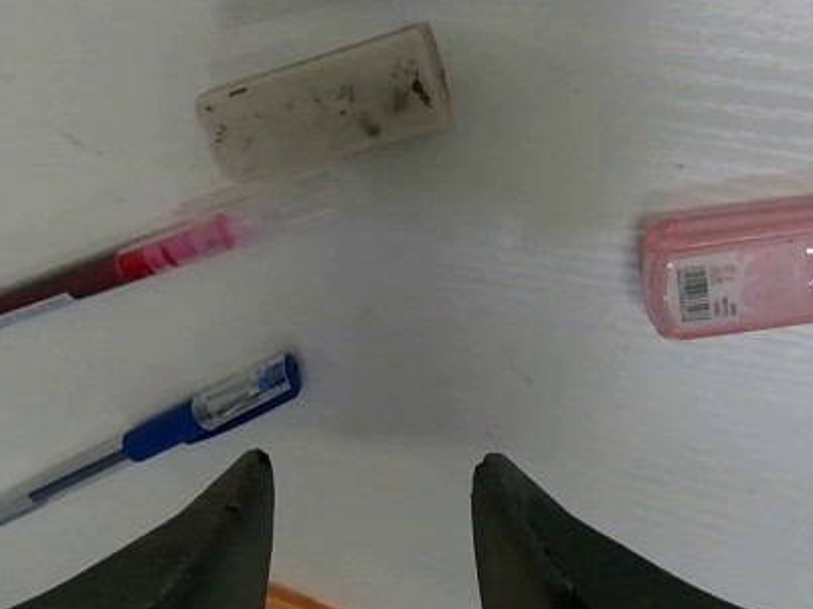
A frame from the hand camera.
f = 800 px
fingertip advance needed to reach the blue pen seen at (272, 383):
5.5 centimetres.
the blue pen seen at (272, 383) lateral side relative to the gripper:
Left.
